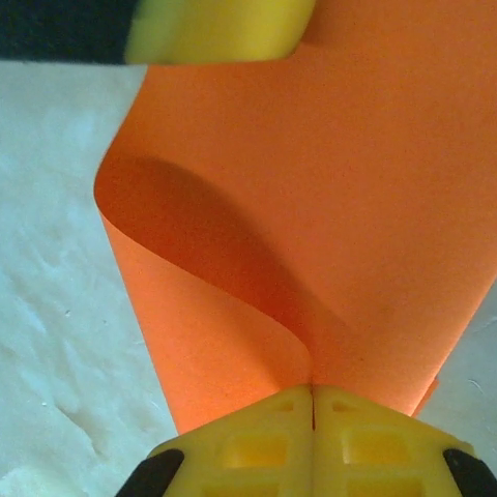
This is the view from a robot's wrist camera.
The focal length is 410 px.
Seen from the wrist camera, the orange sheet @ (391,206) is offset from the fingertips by 1.7 centimeters right.
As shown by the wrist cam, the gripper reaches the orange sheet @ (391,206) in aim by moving up.
